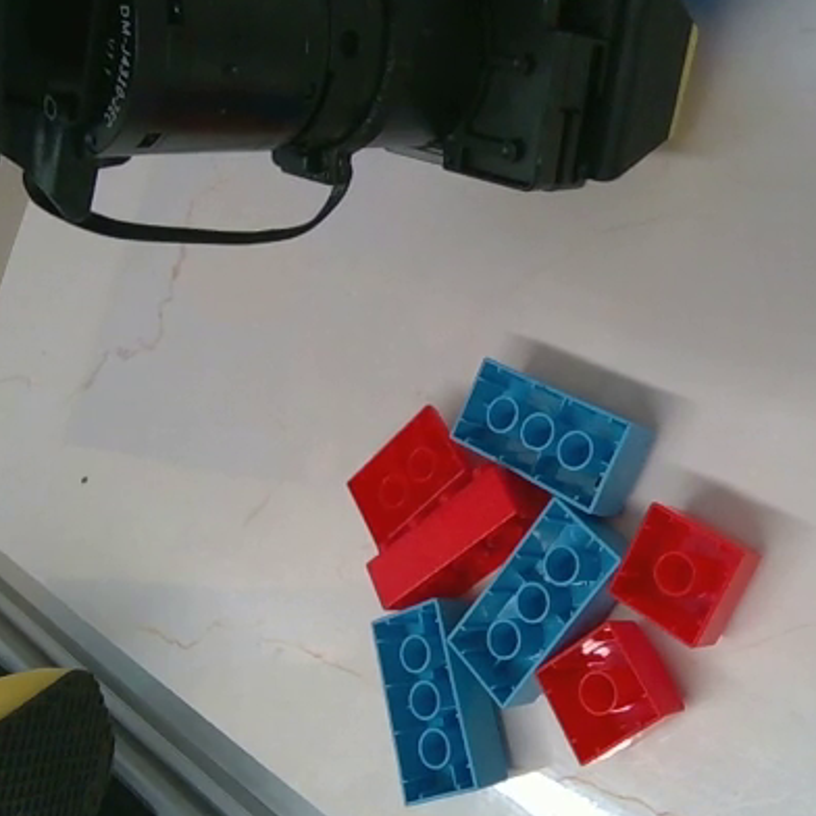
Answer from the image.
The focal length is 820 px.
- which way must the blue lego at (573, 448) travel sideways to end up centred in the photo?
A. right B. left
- B
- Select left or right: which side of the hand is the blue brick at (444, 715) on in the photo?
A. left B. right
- A
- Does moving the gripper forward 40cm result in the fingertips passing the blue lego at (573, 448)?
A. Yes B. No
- A
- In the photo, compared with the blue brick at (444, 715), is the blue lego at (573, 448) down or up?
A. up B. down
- A
